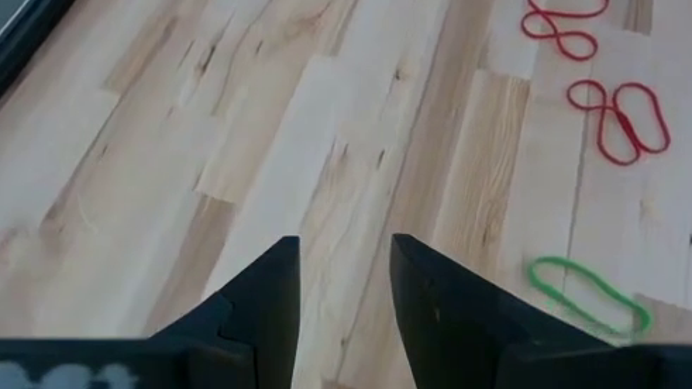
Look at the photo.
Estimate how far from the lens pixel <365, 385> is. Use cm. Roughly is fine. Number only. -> 28
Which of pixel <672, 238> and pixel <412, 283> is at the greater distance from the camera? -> pixel <672, 238>
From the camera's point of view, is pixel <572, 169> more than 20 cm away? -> Yep.
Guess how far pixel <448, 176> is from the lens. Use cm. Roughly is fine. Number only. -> 34
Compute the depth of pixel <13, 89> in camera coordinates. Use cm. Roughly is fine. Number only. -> 35
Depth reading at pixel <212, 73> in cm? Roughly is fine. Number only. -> 37
